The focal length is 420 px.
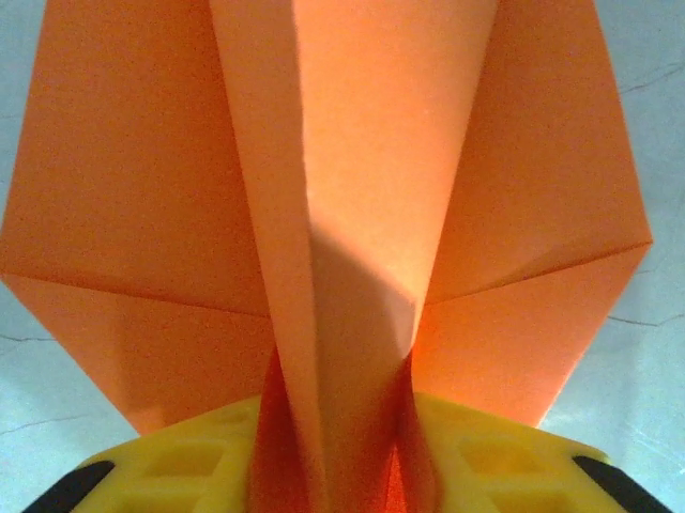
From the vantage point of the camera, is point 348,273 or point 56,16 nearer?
point 348,273

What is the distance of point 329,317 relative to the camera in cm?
6.2

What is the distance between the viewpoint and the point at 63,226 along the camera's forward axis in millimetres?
88

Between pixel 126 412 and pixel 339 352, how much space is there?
56 millimetres

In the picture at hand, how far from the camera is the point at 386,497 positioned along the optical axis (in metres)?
0.09

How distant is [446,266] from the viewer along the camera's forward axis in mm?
88

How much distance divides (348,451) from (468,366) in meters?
0.03

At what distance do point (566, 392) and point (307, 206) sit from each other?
0.08m

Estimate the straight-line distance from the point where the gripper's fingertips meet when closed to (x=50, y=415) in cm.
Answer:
6.6

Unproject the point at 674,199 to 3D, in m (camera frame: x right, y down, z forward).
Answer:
(0.073, -0.013, 0.089)

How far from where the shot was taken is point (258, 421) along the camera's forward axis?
7.6 centimetres

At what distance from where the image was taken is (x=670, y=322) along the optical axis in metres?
0.09

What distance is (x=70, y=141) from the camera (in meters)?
0.09

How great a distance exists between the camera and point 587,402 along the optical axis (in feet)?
0.30

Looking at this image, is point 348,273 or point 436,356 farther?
point 436,356

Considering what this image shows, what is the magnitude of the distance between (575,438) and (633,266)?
4.0cm

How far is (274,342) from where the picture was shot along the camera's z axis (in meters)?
0.09

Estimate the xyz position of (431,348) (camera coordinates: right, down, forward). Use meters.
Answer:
(0.020, 0.019, 0.089)

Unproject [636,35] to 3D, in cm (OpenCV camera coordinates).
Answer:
(6.2, -4.6, 8.7)

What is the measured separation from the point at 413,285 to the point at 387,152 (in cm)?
2.5

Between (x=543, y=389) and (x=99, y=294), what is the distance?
97 millimetres

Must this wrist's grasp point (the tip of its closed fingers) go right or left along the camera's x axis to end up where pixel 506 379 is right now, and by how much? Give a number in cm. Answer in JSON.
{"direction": "right", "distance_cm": 3.6}

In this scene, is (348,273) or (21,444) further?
(21,444)

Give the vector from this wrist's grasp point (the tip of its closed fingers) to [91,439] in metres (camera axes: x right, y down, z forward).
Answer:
(-0.057, 0.007, 0.003)
